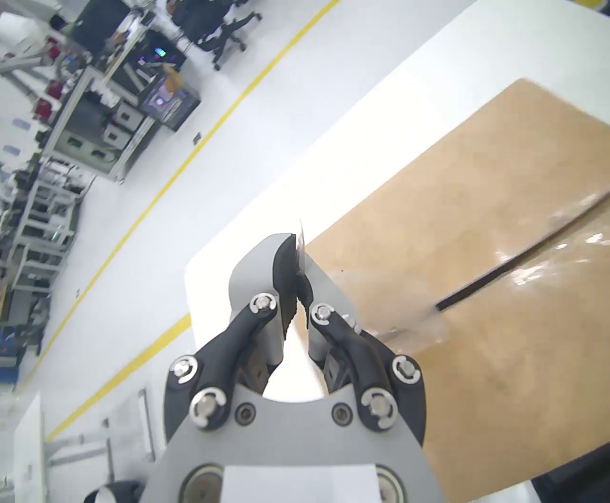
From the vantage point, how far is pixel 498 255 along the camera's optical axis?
163mm

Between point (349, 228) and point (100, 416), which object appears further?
point (100, 416)

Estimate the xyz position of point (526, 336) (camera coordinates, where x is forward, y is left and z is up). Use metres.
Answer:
(0.144, -0.156, -0.056)

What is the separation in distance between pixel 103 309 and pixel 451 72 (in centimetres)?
315.1

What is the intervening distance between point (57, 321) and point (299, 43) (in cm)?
460.4

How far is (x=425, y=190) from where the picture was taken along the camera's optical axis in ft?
0.668

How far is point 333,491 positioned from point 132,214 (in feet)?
10.116

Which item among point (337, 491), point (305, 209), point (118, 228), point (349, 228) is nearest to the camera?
point (337, 491)

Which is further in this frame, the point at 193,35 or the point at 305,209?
the point at 193,35

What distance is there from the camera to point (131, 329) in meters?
1.903

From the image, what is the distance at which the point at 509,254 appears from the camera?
0.521 feet

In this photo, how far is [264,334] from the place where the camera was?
88 millimetres

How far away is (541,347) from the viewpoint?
13.8 centimetres

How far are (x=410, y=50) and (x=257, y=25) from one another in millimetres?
1825

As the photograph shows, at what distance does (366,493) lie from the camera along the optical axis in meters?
0.045

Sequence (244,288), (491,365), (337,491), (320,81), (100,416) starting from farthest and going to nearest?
(100,416), (320,81), (491,365), (244,288), (337,491)

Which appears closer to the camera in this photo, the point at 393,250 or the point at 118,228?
the point at 393,250

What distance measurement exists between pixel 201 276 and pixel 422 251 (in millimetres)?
560

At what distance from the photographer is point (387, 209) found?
0.720 ft

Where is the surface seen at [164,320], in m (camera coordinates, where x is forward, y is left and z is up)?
(1.688, 1.000, -0.502)

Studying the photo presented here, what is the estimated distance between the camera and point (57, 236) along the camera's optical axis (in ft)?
11.173

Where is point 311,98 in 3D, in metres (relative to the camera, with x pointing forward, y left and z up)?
(1.454, -0.099, 1.010)

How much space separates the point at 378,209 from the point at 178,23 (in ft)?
11.152
